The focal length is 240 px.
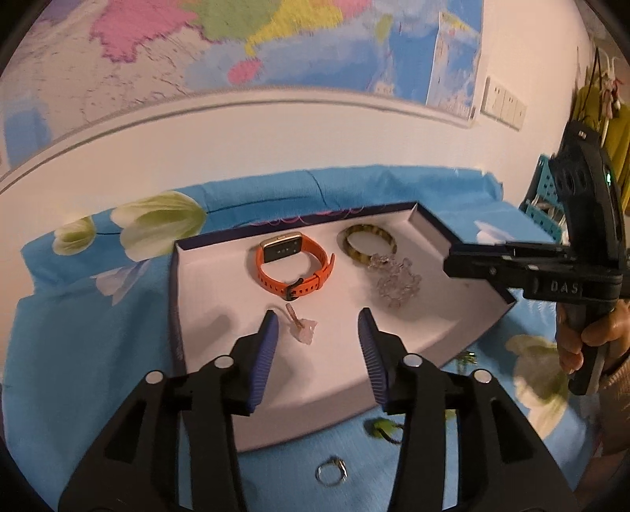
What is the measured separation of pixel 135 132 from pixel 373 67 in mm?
299

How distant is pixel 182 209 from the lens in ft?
0.82

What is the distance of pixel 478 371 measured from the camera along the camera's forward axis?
0.207ft

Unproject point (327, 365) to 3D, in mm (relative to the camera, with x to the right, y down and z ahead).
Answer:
(8, 81, 163)

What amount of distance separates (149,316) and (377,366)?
19.1cm

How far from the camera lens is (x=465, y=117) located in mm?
347

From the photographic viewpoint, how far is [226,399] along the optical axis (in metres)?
0.06

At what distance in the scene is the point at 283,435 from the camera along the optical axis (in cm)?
10.2

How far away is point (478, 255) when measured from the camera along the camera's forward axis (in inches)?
5.68

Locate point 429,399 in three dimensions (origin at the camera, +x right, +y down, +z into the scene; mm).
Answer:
(33, 42, 55)

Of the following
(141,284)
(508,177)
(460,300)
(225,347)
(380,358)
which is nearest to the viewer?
(380,358)

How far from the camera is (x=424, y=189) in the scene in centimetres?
38.5

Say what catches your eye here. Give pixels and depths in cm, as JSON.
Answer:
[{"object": "tray", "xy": [433, 227], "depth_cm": 28.3}]

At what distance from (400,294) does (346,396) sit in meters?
0.11

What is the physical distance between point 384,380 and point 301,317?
12.5 cm

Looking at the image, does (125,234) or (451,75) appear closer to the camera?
(125,234)

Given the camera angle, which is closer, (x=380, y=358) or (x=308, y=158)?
(x=380, y=358)

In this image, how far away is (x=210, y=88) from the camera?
0.20 metres
